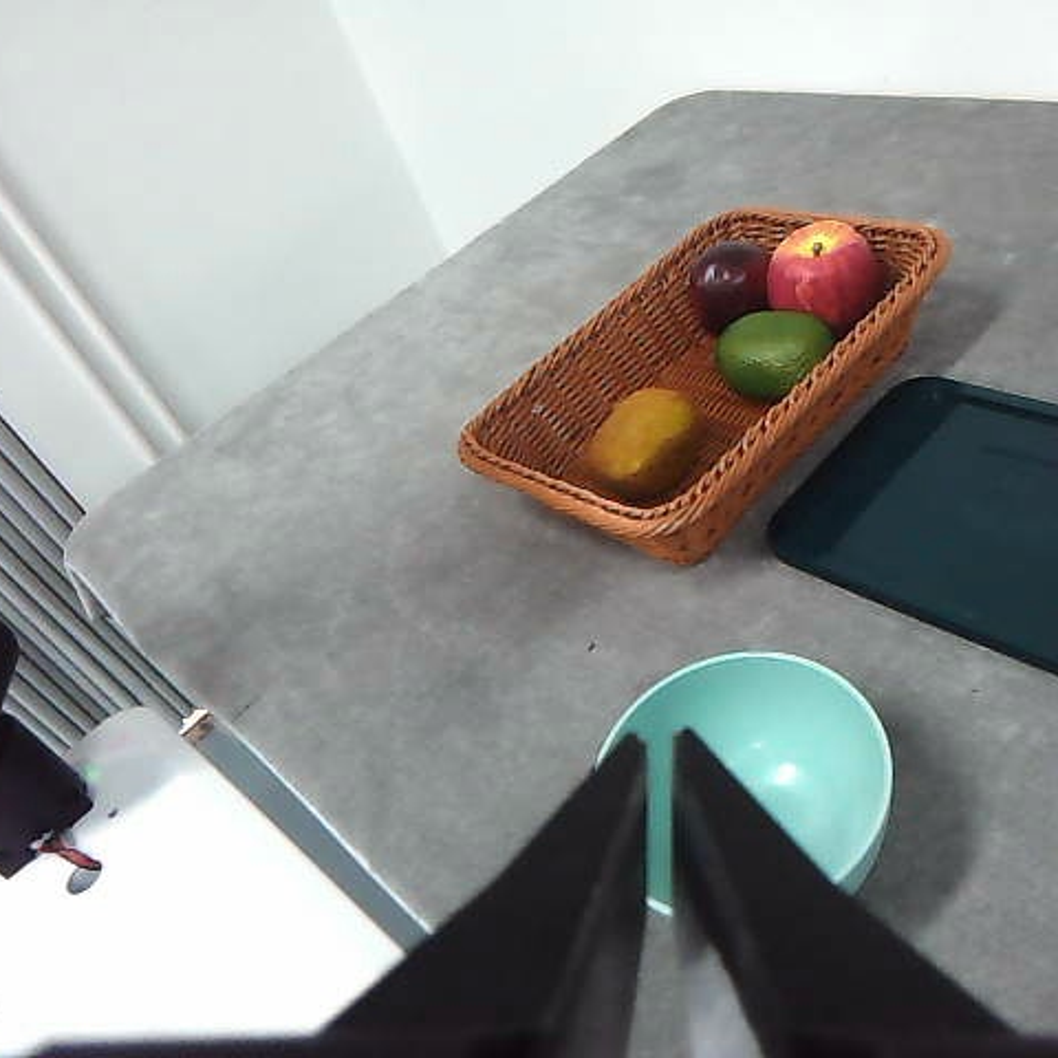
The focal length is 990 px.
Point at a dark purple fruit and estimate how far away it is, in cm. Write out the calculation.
Position in the image: (732, 283)
Edges: (693, 301), (768, 260)
Span in pixels = √((768 − 693)² + (301 − 260)²) = 85 px
Actual span ≈ 5.6 cm
Distance = focal length × actual span ÷ span in pixels = 990 × 5.6 ÷ 85 = 65.2 cm
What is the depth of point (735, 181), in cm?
88.8
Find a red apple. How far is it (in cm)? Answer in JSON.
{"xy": [825, 270], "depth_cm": 59.9}
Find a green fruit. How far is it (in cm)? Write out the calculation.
Position in the image: (774, 351)
Edges: (730, 386), (803, 313)
Span in pixels = √((803 − 730)² + (386 − 313)²) = 103 px
Actual span ≈ 6.1 cm
Distance = focal length × actual span ÷ span in pixels = 990 × 6.1 ÷ 103 = 58.6 cm
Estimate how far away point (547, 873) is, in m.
0.087
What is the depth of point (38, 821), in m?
0.524
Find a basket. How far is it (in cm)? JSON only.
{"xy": [571, 419], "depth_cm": 64.9}
